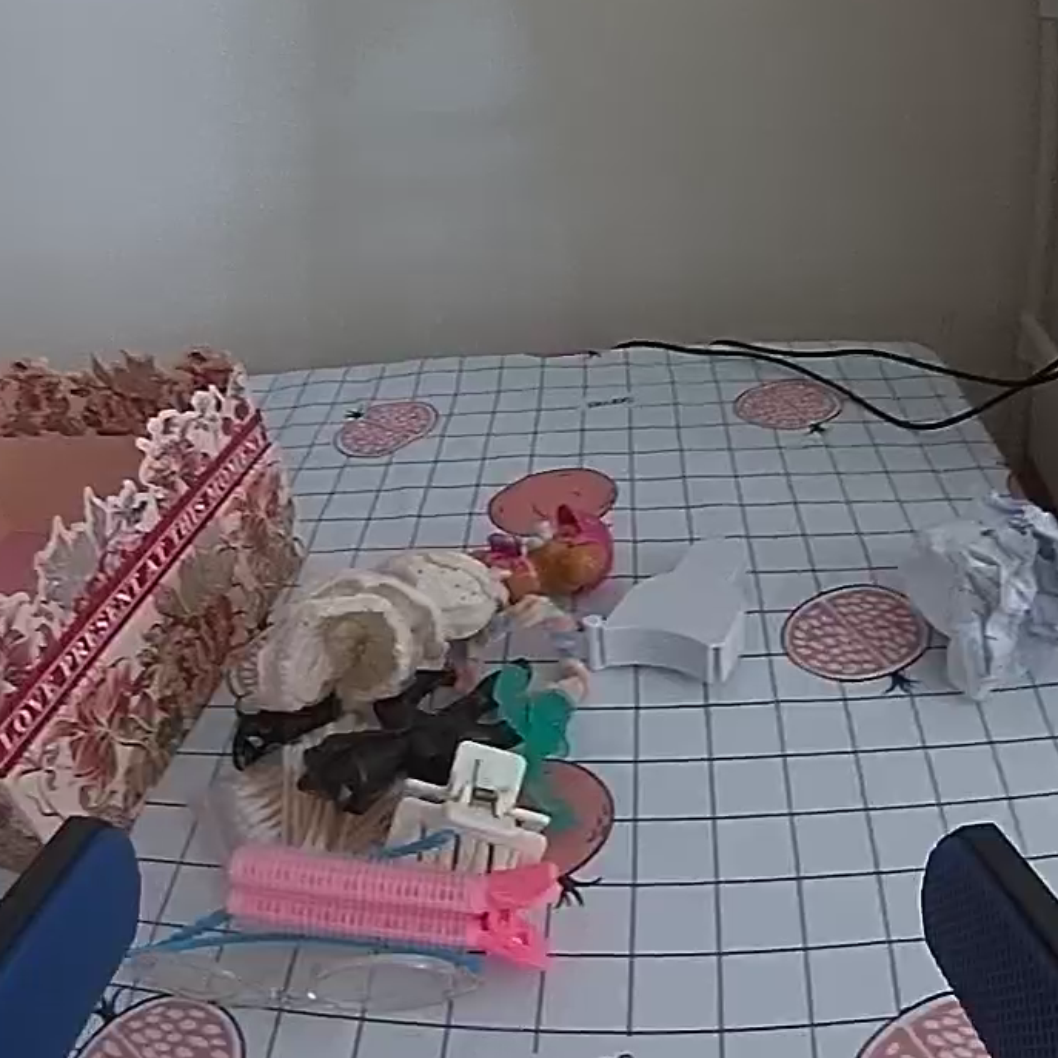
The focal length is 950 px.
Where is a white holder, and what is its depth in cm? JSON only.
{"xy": [686, 626], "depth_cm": 39.4}
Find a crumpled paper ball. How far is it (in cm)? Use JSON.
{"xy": [1009, 587], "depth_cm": 33.6}
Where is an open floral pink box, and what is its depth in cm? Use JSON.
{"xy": [0, 633], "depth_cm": 29.0}
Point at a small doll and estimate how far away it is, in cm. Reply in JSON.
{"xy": [562, 556], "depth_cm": 43.0}
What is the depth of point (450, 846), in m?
0.294
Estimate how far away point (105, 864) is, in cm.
10.0
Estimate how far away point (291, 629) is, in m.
0.322
